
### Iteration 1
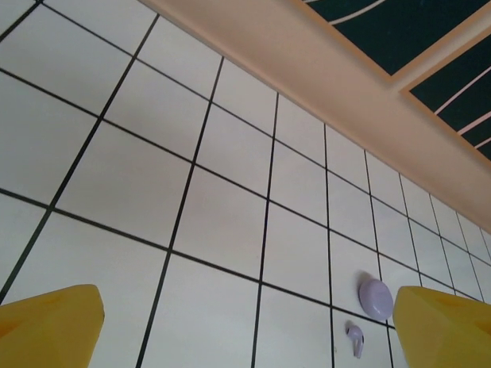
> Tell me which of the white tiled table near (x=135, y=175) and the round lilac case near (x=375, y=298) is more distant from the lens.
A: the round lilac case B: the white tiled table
A
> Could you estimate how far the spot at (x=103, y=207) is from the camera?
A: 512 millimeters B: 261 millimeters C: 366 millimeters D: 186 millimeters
B
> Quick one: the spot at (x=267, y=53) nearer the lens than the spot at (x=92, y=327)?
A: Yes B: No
B
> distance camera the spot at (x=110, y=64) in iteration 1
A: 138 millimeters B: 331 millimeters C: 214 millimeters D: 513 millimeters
B
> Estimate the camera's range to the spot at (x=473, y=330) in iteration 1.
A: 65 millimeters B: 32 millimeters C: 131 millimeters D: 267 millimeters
A

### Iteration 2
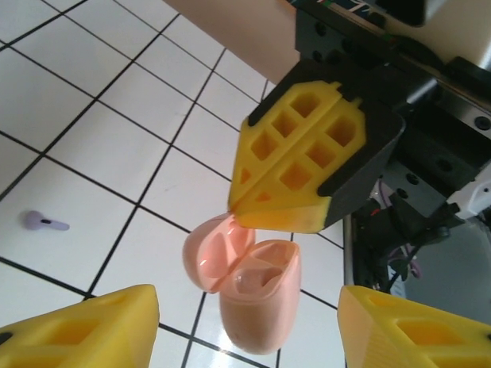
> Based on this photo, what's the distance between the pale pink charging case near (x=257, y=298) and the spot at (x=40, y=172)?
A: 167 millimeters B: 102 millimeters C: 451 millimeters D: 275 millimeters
D

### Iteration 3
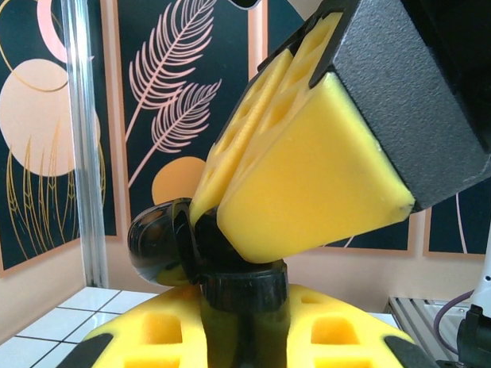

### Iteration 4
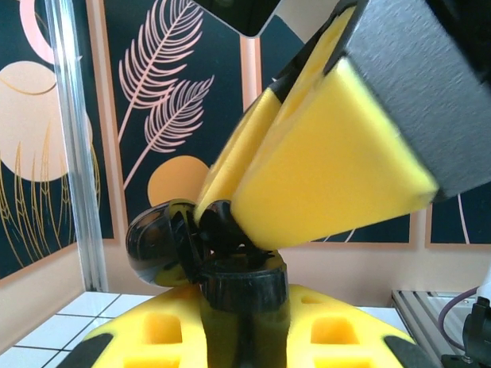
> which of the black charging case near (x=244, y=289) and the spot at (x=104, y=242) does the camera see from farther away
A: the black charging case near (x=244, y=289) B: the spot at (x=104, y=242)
B
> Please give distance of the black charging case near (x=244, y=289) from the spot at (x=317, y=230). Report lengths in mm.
20 millimeters.
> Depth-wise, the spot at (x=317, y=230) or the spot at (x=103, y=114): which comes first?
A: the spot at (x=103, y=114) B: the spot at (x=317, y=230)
B

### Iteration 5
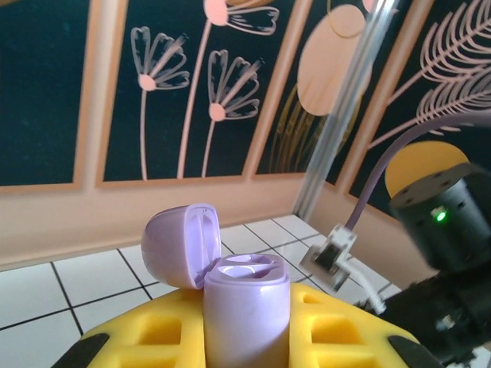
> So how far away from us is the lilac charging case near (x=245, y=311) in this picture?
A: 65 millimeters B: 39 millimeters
A
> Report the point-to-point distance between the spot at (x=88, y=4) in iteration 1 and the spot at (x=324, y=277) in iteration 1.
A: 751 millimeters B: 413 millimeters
B
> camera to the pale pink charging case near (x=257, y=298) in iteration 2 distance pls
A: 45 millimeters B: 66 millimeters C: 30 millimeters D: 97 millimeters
D

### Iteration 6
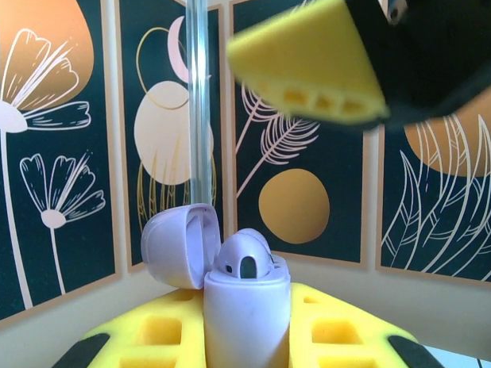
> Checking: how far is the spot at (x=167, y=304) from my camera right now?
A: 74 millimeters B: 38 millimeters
A
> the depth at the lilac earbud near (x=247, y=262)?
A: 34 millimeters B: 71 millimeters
B
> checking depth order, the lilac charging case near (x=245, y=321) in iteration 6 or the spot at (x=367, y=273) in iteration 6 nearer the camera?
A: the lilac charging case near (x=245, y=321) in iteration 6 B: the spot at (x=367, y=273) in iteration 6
A
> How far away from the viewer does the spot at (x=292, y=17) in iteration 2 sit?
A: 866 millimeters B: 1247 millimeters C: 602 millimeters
C
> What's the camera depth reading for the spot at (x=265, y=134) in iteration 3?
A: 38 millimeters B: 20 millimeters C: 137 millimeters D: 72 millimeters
D
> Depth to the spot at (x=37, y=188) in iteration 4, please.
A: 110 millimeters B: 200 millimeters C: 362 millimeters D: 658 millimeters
D
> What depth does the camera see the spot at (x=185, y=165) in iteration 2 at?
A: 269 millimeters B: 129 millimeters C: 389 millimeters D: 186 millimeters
C
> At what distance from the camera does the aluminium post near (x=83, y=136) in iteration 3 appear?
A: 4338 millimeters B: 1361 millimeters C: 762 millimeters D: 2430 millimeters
C
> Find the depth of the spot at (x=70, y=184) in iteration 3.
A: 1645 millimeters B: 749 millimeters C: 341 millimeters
B
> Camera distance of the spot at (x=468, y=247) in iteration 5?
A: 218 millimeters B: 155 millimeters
A
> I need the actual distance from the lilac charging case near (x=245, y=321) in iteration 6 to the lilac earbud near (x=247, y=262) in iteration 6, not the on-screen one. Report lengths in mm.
13 millimeters.
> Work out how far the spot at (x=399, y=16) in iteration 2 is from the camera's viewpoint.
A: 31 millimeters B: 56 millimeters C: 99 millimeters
C
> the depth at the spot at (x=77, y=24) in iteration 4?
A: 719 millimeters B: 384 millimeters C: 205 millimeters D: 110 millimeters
A
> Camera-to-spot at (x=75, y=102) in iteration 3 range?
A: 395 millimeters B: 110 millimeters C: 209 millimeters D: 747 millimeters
D
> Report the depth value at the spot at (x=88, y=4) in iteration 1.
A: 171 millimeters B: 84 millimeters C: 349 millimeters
C
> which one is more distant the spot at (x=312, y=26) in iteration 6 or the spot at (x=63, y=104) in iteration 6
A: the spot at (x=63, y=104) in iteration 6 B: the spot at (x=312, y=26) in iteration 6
A
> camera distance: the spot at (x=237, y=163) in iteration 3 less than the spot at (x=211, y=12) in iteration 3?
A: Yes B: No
A
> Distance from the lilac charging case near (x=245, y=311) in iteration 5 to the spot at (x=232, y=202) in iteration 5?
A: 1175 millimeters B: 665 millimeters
B
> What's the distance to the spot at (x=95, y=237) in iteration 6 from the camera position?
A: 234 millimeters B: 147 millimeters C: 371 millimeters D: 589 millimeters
D
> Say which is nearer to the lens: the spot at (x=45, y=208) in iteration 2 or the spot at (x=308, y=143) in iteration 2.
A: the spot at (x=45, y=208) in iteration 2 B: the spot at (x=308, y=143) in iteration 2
B
